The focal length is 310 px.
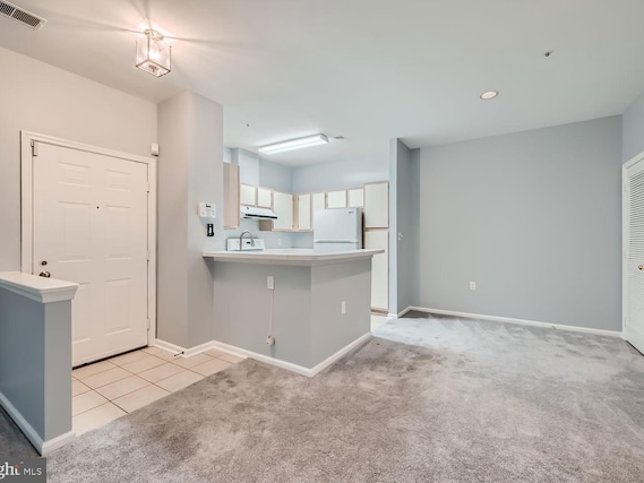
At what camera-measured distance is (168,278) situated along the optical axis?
130 inches

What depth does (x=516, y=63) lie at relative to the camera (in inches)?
102

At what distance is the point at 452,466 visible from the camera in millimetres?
1585

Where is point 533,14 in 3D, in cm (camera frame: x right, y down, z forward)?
(141, -151, 201)

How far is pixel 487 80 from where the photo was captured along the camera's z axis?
9.45 feet

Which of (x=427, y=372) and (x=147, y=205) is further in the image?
(x=147, y=205)

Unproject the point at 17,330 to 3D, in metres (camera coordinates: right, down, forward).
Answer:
(-1.98, 0.58, 2.07)

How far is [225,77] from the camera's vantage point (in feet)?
9.43

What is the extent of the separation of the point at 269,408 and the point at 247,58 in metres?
2.72

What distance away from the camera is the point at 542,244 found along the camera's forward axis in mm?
4094

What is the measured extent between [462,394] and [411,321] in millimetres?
2054

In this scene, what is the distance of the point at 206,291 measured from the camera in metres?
3.28

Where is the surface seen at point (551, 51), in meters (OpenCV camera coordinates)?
(1.83, -1.51, 2.40)

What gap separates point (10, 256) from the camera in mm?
2531

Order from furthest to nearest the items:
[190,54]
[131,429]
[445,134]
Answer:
[445,134] → [190,54] → [131,429]

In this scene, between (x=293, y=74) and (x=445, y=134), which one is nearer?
(x=293, y=74)

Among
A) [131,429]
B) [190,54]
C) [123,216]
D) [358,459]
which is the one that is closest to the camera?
[358,459]

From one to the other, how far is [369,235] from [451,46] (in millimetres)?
3114

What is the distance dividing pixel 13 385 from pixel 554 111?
5568 millimetres

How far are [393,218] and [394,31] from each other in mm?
2775

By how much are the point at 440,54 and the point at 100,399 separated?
373cm

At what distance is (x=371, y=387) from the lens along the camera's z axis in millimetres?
2442

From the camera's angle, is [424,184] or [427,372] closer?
[427,372]
